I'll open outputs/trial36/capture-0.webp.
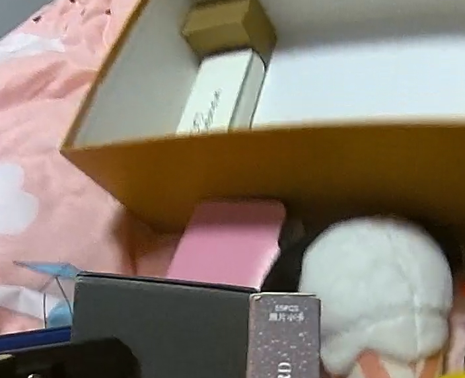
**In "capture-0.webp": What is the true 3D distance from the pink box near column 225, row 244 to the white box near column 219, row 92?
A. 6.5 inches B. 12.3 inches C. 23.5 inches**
A. 6.5 inches

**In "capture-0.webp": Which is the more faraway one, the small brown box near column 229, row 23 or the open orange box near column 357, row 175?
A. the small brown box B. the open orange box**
A. the small brown box

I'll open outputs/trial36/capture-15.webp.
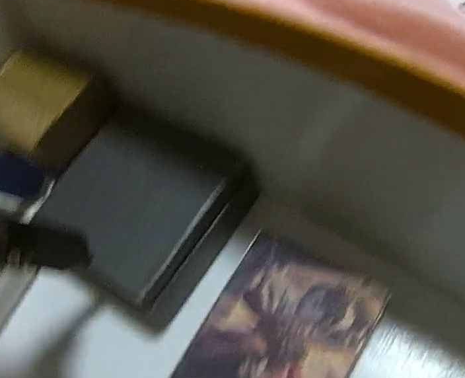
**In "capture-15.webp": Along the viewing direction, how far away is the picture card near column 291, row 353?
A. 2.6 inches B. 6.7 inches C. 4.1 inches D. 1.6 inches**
B. 6.7 inches

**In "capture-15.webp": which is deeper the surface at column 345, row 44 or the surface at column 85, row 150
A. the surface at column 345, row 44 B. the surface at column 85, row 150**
B. the surface at column 85, row 150

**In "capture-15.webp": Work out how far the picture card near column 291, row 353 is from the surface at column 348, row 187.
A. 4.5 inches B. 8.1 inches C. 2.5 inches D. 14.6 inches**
C. 2.5 inches

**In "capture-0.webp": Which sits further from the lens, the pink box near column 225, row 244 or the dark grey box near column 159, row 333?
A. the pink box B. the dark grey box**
A. the pink box

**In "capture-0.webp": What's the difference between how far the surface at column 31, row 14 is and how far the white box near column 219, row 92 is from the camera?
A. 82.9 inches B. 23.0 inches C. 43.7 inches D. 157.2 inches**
C. 43.7 inches

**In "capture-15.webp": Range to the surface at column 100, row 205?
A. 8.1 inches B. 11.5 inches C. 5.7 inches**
A. 8.1 inches

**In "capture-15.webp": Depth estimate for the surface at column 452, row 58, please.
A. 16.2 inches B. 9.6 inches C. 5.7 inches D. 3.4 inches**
B. 9.6 inches

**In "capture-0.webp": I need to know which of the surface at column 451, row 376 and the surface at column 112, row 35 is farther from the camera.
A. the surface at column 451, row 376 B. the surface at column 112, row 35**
B. the surface at column 112, row 35

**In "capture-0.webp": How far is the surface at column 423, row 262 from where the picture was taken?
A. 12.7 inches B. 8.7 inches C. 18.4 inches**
B. 8.7 inches

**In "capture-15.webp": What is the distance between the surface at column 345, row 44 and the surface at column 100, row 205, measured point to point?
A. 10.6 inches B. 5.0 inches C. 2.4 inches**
B. 5.0 inches

